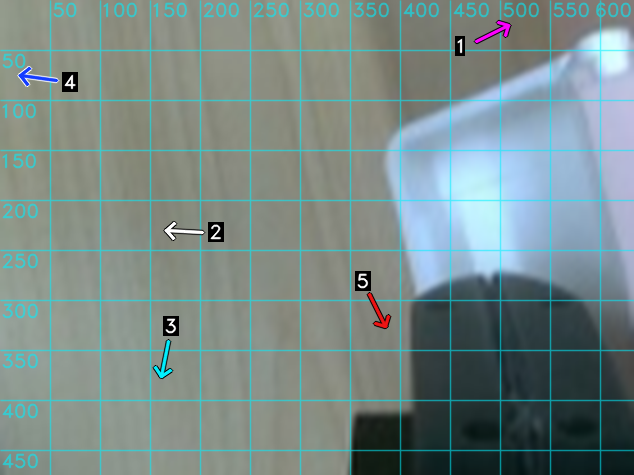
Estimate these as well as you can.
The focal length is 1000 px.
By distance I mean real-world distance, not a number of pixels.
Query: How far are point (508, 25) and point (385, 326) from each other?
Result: about 71 mm
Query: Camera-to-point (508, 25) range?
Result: about 217 mm
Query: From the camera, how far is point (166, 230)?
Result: about 229 mm
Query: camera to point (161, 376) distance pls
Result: about 225 mm
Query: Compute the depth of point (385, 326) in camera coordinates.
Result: about 215 mm
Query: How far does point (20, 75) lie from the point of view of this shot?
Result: about 242 mm
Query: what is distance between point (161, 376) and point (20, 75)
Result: about 79 mm
